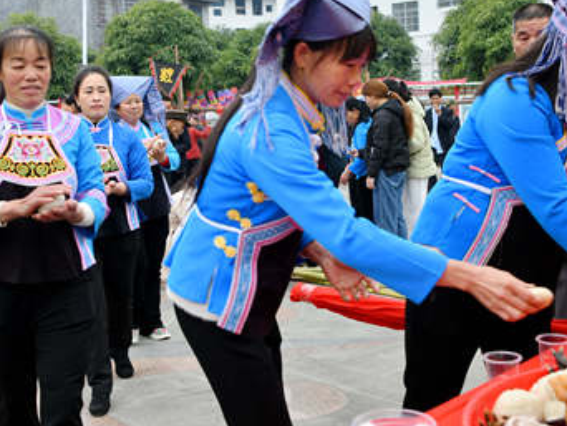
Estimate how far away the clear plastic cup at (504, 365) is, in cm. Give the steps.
Endpoints: (482, 361), (521, 361)
Actual size ≈ 10.1 cm
Size in pixels = 521 - 482 = 39 px
Focal length ≈ 790 px
Depth = focal length · actual size / size in pixels = 790 · 10.1 / 39 = 204.6 cm
